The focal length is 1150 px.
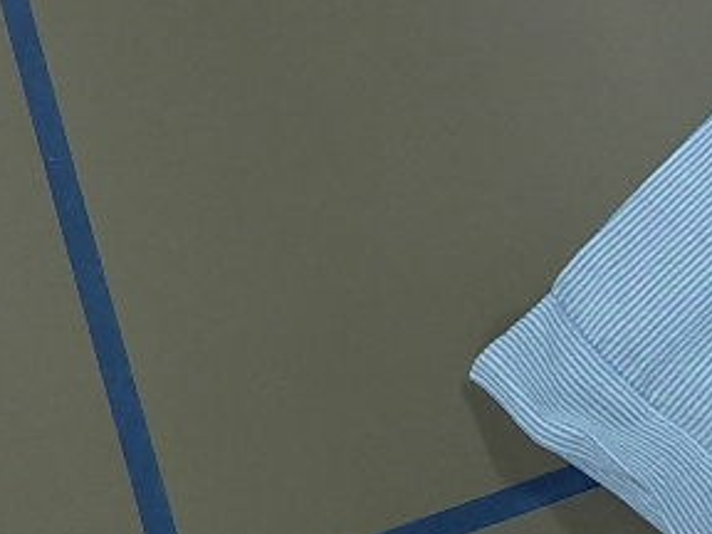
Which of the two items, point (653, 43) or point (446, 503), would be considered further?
point (653, 43)

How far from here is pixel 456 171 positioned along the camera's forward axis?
0.411 m

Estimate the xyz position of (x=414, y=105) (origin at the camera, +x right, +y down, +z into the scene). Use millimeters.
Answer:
(21, -59, 416)

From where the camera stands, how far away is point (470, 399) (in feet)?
1.300

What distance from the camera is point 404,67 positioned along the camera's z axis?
1.373ft

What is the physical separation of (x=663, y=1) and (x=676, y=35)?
0.047 feet

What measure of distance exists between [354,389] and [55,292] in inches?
4.24

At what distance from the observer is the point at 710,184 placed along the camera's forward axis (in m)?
0.404

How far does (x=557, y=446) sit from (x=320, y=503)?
8.2cm

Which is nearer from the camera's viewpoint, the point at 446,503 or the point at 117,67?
the point at 446,503

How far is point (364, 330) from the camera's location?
40.2 centimetres

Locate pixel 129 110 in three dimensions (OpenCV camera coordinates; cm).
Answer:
(-8.0, -5.6, 41.8)

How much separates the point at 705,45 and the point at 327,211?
6.08 inches

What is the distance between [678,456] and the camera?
0.373 meters

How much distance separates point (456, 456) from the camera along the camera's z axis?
0.393 meters

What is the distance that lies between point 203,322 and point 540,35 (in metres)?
0.160

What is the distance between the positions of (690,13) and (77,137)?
0.229 metres

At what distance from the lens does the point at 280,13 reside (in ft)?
1.389

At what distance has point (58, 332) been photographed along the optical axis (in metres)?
0.404

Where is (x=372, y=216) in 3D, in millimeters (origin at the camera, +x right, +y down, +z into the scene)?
(6, -18, 409)
